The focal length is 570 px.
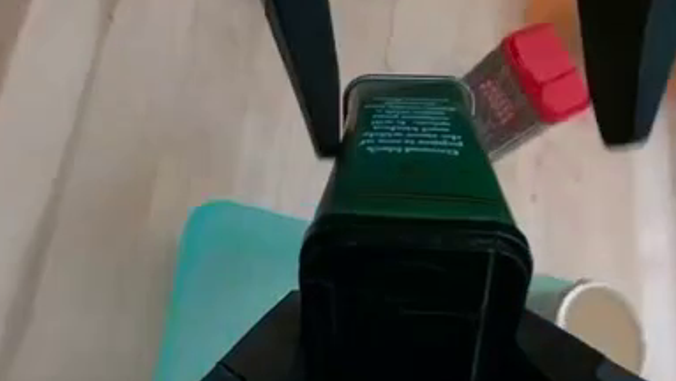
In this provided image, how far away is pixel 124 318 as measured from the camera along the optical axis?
1.020ft

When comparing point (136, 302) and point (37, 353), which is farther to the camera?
point (136, 302)

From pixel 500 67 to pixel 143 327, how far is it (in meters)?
0.277

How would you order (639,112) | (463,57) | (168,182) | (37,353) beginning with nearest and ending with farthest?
1. (639,112)
2. (37,353)
3. (168,182)
4. (463,57)

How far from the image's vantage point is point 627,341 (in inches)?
11.41

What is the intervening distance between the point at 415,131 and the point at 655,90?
2.11 inches

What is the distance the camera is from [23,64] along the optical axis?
1.098ft

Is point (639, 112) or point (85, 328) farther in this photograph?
point (85, 328)

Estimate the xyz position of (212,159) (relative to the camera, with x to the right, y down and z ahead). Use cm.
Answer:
(-7.8, -1.9, 35.8)

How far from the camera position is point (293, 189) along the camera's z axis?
14.63 inches

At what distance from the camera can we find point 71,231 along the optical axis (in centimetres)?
31.5

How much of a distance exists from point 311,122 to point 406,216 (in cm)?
4.3

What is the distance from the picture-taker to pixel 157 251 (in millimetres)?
329

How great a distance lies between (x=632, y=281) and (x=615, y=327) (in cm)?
18.7

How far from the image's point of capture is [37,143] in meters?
0.324

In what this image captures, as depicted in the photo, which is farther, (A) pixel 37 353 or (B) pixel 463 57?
(B) pixel 463 57

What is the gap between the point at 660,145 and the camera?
0.514 m

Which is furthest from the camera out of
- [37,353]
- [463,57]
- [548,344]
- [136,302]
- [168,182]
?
[463,57]

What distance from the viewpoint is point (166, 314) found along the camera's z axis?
1.035 feet

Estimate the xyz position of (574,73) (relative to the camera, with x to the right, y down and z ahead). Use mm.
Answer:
(155, -77, 380)

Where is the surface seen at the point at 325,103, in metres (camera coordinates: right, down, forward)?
(-0.002, -0.017, 0.113)

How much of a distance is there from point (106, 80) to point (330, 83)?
279 mm

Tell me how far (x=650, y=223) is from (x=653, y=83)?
0.411 meters
